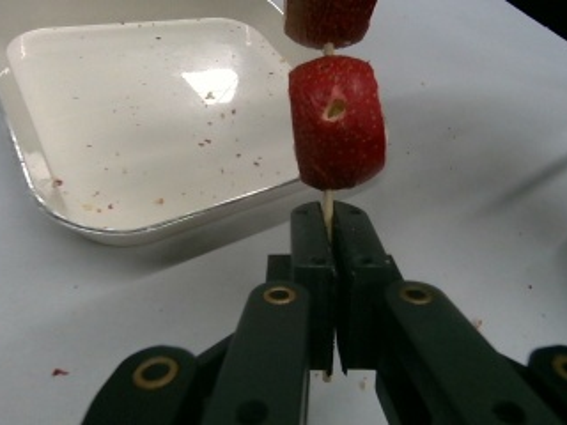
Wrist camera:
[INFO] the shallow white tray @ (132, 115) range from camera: 16.7 cm
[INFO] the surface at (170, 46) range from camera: 20.5 cm
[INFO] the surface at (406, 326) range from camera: 6.2 cm
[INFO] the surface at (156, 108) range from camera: 17.3 cm
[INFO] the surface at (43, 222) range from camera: 13.1 cm
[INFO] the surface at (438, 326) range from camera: 6.1 cm
